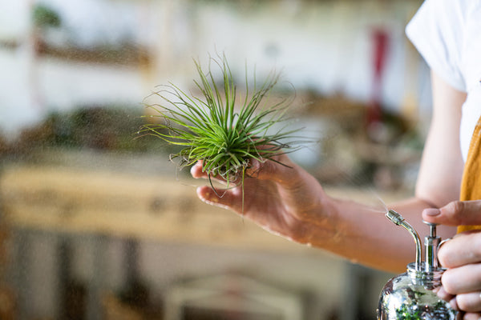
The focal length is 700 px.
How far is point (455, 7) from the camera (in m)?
0.711
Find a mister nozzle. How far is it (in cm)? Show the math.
Pixel: (411, 231)
Edges: (392, 210), (420, 270)
Size in pixels = sqrt((420 - 392)**2 + (270 - 210)**2) = 66 px
Actual size ~ 5.8 cm
Depth = focal length * actual size / size in pixels = 700 * 5.8 / 66 = 61.5 cm
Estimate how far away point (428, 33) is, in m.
0.744
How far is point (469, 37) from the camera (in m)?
0.700
